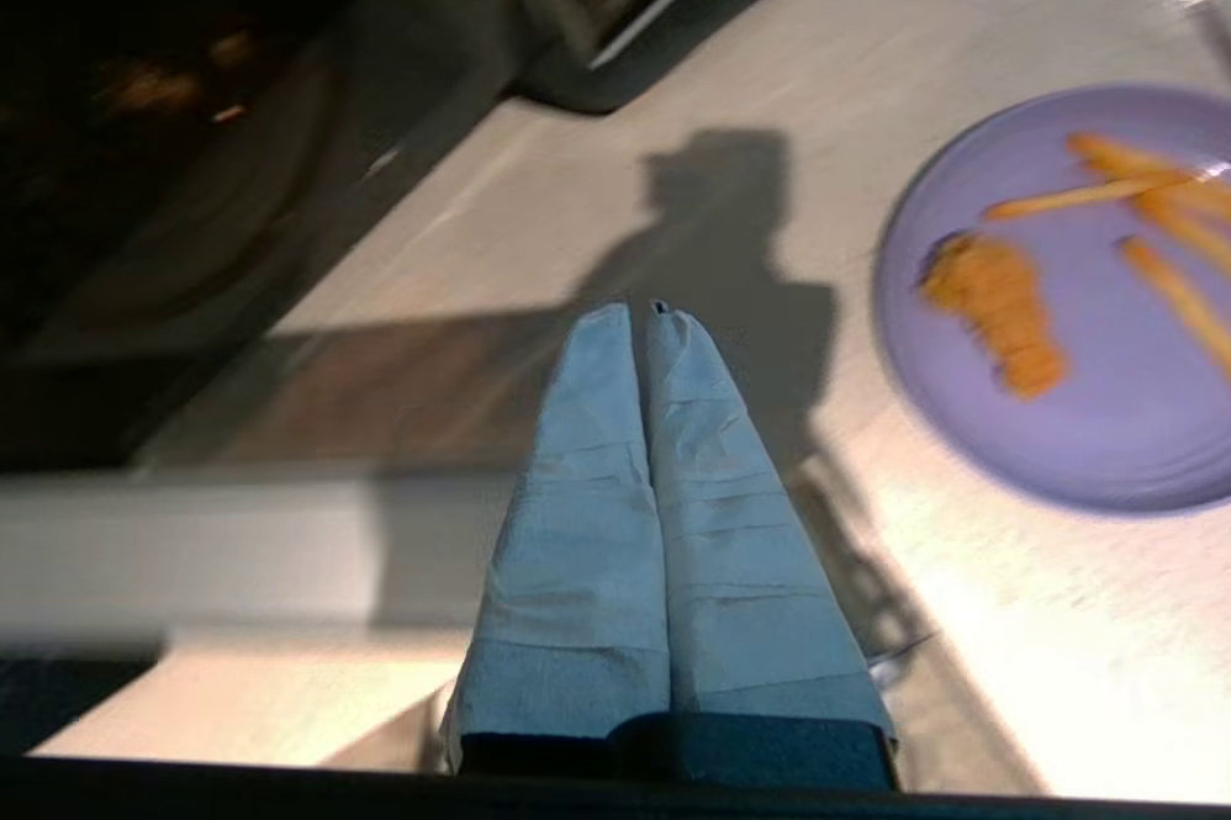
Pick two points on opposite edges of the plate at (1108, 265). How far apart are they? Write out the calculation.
Real size ≈ 19.9 cm
Edge pixels: (1108, 85), (1108, 511)
Size in the image = 511 - 85 = 426 px
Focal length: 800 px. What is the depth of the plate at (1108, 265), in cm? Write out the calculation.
Depth = focal length * real size / size in the image = 800 * 19.9 / 426 = 37.4 cm
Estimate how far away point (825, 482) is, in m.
0.402
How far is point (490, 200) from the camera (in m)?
0.466
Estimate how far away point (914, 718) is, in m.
0.391
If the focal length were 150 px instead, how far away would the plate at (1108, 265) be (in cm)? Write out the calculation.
Depth = focal length * real size / size in the image = 150 * 19.9 / 426 = 7.0 cm
